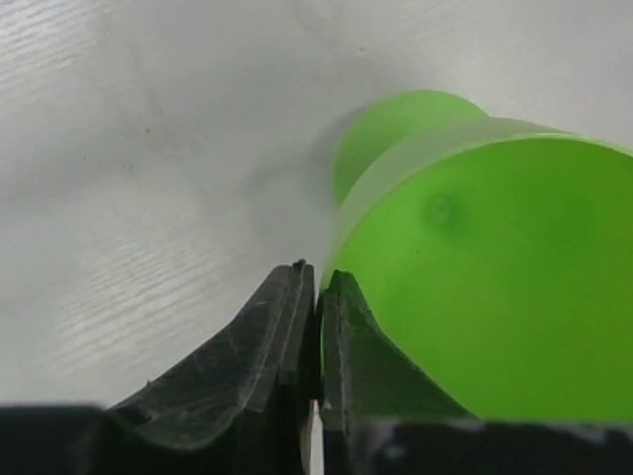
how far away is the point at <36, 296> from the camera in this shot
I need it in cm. 30.2 centimetres
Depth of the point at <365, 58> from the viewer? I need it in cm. 33.6 centimetres
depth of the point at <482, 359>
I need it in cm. 18.9 centimetres
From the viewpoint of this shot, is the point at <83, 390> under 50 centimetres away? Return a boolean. true
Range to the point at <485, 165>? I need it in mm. 189 millimetres
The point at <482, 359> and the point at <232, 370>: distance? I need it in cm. 11.3 centimetres
